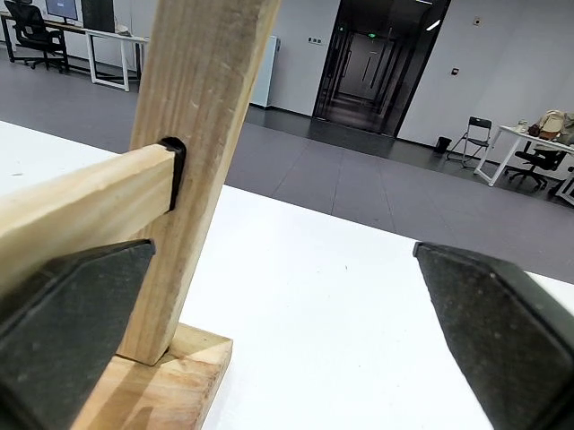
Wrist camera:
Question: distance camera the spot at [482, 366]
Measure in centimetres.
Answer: Estimated at 6.5 cm.

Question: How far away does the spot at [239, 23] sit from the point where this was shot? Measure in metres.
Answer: The spot at [239, 23] sits about 0.089 m away.

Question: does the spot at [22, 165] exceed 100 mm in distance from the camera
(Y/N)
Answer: Y

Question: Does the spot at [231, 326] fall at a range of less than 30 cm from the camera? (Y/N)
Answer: Y

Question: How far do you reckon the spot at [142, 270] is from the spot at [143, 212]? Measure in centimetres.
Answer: It comes to 2.1 cm.

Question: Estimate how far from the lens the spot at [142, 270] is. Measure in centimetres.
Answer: Close to 8.6 cm.

